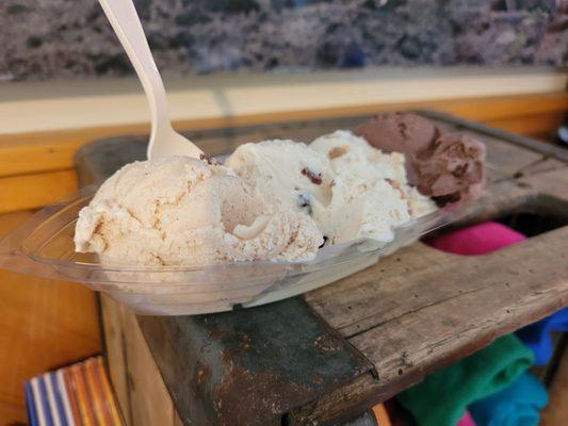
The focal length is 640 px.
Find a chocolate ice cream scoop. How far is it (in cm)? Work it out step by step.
Pixel: (429, 154)
Opposite edges: (369, 119), (482, 185)
Span in the image = √((482 − 369)² + (185 − 119)²) = 131 px
Real span ≈ 5.9 cm
Depth = focal length × real span / span in the image = 640 × 5.9 / 131 = 28.8 cm
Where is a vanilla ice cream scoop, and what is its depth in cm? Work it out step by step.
Pixel: (188, 218)
Opposite edges: (81, 210), (320, 231)
Span in the image = √((320 − 81)² + (231 − 210)²) = 240 px
Real span ≈ 8.2 cm
Depth = focal length × real span / span in the image = 640 × 8.2 / 240 = 21.9 cm
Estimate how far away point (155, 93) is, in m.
0.281
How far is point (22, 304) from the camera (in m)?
0.352
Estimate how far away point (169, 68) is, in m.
0.355
